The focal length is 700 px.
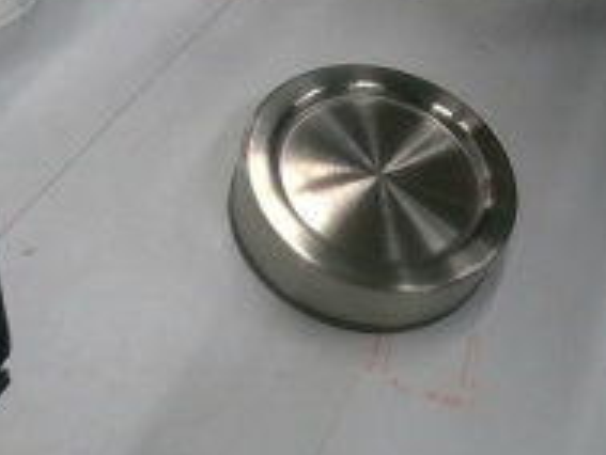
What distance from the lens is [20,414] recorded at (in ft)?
0.475

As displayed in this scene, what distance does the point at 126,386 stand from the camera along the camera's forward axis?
15.3cm

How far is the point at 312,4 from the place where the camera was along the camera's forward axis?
0.236 meters

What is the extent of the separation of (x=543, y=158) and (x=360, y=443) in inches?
4.37

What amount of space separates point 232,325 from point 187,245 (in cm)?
2.5

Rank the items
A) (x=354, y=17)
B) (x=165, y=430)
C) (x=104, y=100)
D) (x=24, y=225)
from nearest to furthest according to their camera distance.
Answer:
(x=165, y=430) → (x=24, y=225) → (x=104, y=100) → (x=354, y=17)

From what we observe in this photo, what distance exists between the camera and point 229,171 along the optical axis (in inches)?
7.53

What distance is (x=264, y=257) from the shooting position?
16.8 cm

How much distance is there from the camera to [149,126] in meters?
0.195

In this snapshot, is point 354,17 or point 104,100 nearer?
point 104,100

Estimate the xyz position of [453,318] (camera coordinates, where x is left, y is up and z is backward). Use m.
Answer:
(-0.039, -0.024, -0.178)

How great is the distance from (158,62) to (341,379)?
0.358 ft

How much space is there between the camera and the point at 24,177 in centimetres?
17.9

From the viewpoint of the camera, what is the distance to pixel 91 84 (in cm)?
20.0

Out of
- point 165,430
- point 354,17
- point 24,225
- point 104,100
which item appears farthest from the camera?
point 354,17

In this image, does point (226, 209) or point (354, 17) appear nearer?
point (226, 209)

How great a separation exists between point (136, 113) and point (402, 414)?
0.357 ft

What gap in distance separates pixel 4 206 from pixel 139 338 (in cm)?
4.9

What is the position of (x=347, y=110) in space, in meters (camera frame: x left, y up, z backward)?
(-0.012, 0.030, -0.186)

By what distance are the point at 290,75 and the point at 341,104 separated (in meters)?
0.035

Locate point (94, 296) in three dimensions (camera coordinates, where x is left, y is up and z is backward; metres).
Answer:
(0.049, -0.016, -0.164)

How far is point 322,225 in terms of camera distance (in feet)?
0.539
